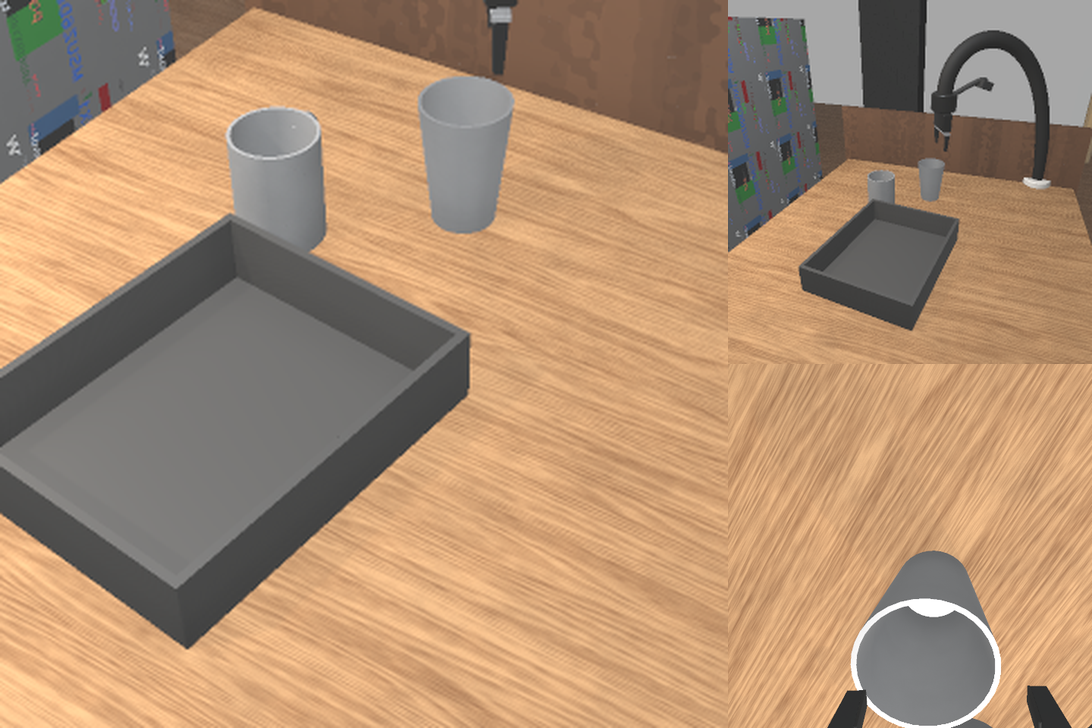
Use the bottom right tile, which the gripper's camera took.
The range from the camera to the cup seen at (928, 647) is 318mm.
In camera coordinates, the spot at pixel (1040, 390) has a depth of 303mm.
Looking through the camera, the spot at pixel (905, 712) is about 261mm away.
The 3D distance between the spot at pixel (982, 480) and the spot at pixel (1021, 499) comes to 31mm.
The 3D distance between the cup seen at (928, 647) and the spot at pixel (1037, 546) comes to 109mm.
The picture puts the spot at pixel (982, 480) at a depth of 324mm.
